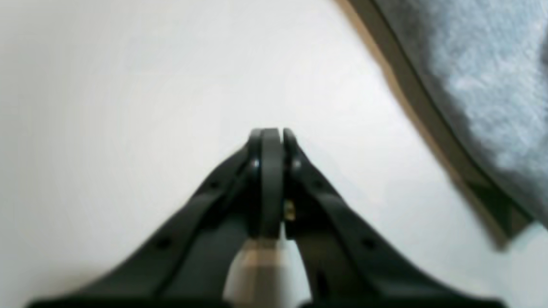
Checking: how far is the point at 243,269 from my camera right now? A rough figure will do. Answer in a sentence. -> The depth of the point at 243,269 is 116 mm.
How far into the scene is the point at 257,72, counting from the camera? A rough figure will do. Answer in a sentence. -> Looking through the camera, the point at 257,72 is about 118 mm away.
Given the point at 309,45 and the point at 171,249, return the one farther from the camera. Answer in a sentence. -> Of the point at 309,45 and the point at 171,249, the more remote from the camera is the point at 309,45.
